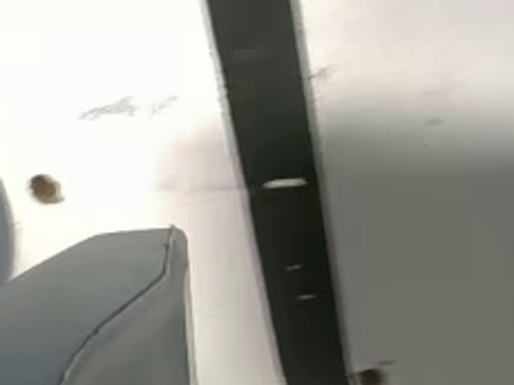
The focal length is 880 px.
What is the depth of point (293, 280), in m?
0.23
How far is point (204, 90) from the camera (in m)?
0.20
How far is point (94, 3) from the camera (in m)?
0.20
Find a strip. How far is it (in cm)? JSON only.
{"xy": [264, 115], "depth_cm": 20.3}
